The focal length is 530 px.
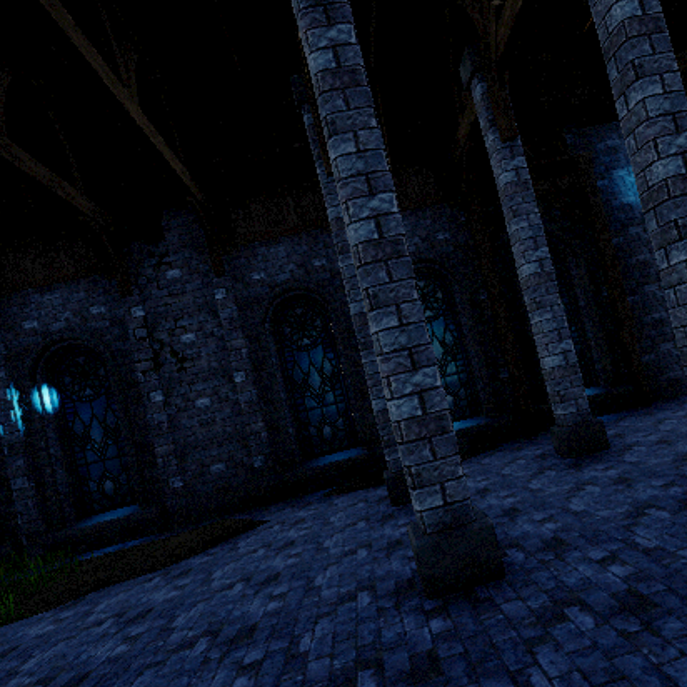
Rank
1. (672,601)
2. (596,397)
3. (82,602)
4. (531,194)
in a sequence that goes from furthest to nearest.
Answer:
(596,397) > (531,194) > (82,602) > (672,601)

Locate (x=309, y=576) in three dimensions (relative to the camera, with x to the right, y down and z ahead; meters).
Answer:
(-0.36, 2.65, 6.07)

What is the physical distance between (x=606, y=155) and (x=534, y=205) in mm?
5605

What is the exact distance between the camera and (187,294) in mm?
12748

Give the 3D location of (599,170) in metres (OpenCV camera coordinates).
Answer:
(6.43, -4.32, 12.75)

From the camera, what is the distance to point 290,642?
441cm

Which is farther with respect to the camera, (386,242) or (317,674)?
(386,242)

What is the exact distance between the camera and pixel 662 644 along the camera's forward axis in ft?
9.29

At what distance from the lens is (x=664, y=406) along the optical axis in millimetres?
11210

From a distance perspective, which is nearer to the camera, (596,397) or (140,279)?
(596,397)

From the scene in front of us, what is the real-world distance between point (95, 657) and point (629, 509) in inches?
217

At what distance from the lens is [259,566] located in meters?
7.12

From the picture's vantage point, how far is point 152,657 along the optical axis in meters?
4.98

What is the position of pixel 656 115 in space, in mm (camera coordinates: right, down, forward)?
(3040, -2209, 4888)

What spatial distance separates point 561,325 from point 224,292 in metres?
7.53

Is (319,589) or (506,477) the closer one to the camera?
(319,589)

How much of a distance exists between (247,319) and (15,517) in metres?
6.44

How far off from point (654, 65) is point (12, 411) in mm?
13278

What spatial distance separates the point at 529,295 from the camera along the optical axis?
890 cm

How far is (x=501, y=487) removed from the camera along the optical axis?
774 centimetres

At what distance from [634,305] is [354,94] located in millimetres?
10310

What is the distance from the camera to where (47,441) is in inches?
489

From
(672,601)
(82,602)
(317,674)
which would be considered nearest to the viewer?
(672,601)
